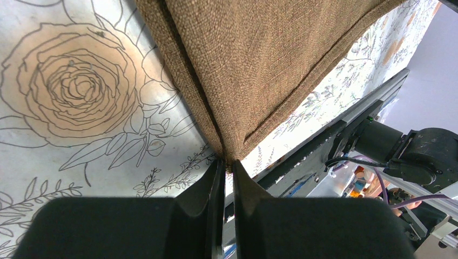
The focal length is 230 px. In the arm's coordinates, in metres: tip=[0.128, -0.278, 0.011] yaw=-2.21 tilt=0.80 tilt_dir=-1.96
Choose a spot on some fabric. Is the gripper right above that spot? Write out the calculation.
Fabric: at (251, 51)
Where the gripper would land: (226, 161)
Offset right in the image ≈ 0.016 m
Offset up in the image ≈ 0.068 m
Image right, in the arm's axes = (cos(yaw), sin(yaw)) = (cos(-2.21), sin(-2.21)) = (-0.597, -0.803)
Image up, in the arm's axes = (-sin(yaw), cos(yaw)) = (0.803, -0.597)
Move = offset right * image right + offset up * image up = 0.016 * (-0.597, -0.803) + 0.068 * (0.803, -0.597) = (0.045, -0.053) m
Target = tip + move = (0.128, -0.278) + (0.045, -0.053) = (0.173, -0.331) m
Distance to move = sqrt(0.045^2 + (-0.053)^2) = 0.070 m
Lined up (within 0.02 m)? 0.070 >= 0.02, so no
